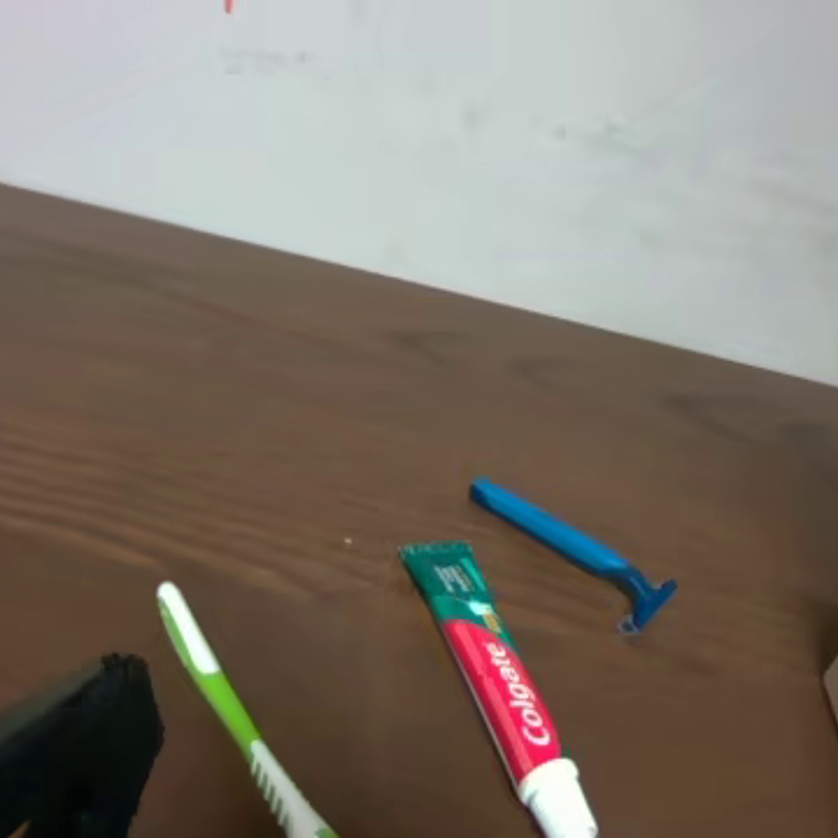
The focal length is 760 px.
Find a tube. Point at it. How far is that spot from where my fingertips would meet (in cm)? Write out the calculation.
Where the fingertips would meet: at (489, 688), depth ≈ 9.5 cm
Tube: at (441, 562), depth ≈ 33.4 cm
Forward = object depth - fingertip depth = 33.4 - 9.5 = 23.9 cm
Right of the fingertips ≈ -2.4 cm
Down from the fingertips ≈ 2.9 cm
Distance = √(forward² + right² + down²) = √(23.9² + (-2.4)² + 2.9²) = 24.2 cm
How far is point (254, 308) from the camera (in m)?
0.511
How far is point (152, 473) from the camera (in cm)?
35.4
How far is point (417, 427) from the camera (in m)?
0.441
